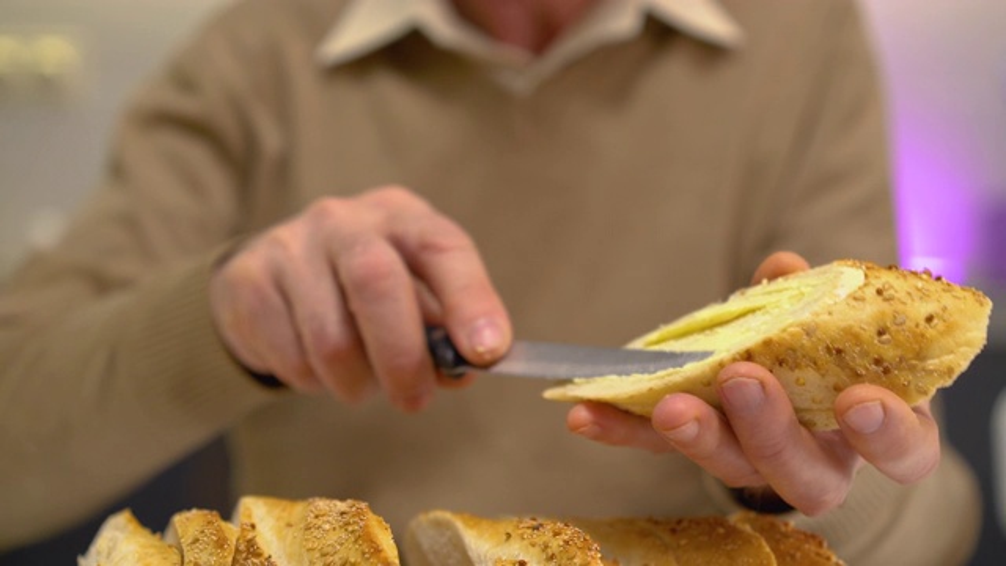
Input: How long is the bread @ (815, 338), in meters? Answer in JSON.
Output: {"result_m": 0.139}
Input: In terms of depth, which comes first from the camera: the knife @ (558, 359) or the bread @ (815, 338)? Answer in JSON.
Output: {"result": "bread"}
